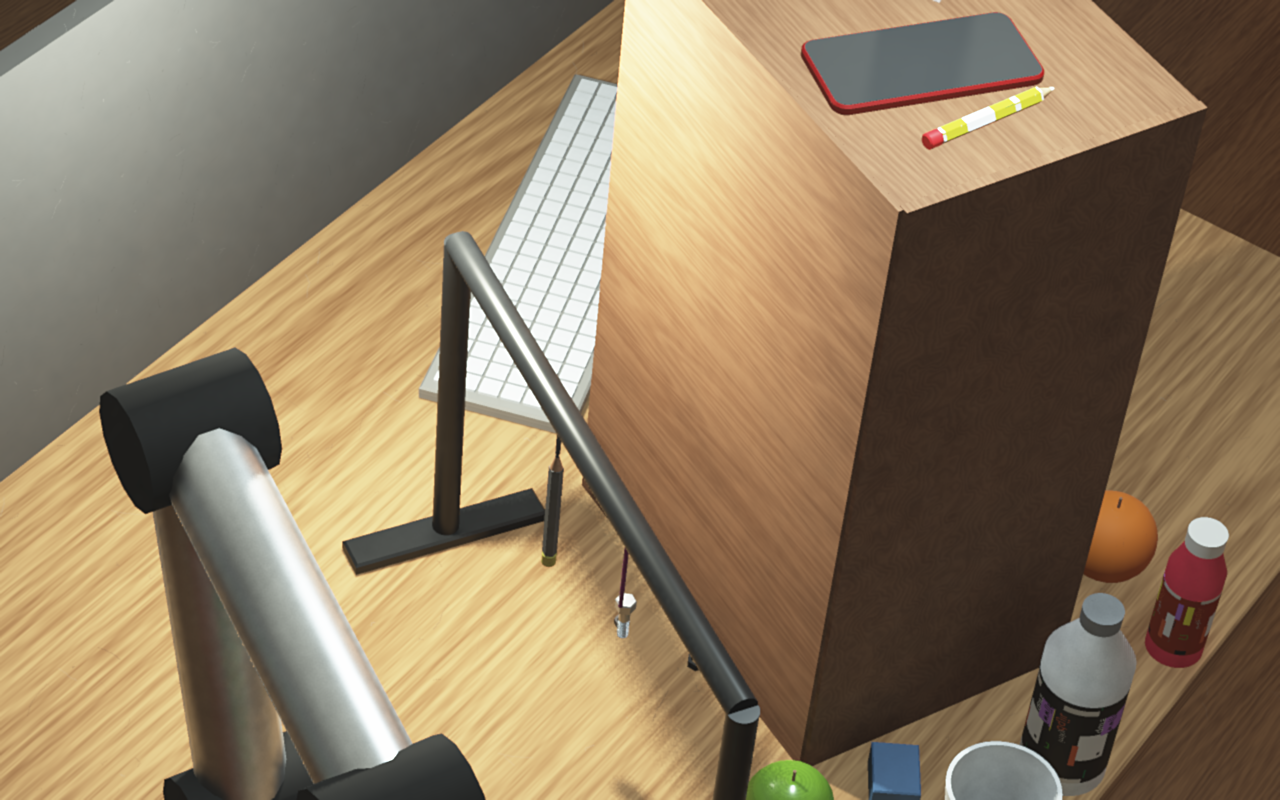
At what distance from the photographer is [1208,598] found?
2289 millimetres

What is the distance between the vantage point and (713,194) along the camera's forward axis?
81.57 inches

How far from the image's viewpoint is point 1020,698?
7.577ft

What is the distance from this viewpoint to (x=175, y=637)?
6.393 ft

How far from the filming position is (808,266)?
198.7 centimetres

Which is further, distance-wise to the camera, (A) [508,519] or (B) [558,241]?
(B) [558,241]

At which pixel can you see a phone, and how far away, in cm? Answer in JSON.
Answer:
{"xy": [921, 63], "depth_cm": 195.6}

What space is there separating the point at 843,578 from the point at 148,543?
1.894 feet

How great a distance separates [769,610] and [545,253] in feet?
1.681

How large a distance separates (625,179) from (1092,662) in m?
0.477

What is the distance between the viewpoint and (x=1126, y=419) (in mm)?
2533

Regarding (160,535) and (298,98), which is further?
(298,98)

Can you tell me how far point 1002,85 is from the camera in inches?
76.77

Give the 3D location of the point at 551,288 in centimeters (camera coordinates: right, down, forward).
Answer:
(-7.4, -9.4, 256.8)

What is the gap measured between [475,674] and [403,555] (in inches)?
4.87

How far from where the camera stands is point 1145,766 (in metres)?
3.448

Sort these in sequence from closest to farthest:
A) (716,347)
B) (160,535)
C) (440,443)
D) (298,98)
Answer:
(160,535), (716,347), (440,443), (298,98)

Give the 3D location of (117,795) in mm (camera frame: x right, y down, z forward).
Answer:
(-373, 282, 2181)

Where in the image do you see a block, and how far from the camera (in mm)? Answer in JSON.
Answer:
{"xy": [894, 772], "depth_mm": 2217}
